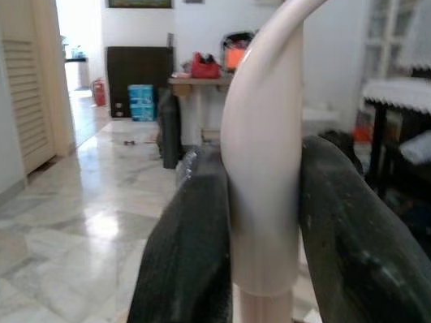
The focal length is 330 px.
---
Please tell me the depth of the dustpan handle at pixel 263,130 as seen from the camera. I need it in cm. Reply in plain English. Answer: It's roughly 7.7 centimeters from the lens.
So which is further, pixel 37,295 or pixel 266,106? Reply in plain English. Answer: Pixel 37,295 is further away.
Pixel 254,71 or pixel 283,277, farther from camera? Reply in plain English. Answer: I'd go with pixel 283,277.
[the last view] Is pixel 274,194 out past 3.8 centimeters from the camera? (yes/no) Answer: Yes
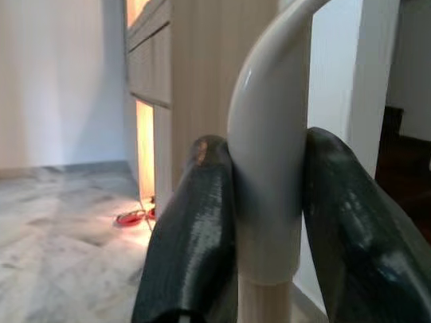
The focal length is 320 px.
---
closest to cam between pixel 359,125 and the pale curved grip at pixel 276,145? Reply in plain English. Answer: Looks like the pale curved grip at pixel 276,145.
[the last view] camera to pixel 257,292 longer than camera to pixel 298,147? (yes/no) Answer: Yes
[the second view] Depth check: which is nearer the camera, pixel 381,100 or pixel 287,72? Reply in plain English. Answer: pixel 287,72
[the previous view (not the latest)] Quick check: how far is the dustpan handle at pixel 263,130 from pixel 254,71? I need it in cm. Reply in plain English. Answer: Close to 1.4 centimeters.
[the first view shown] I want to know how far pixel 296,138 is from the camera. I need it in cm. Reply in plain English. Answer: About 8.2 centimeters from the camera.
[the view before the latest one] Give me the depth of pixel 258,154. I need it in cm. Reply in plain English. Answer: I'd estimate 7.8 centimeters.
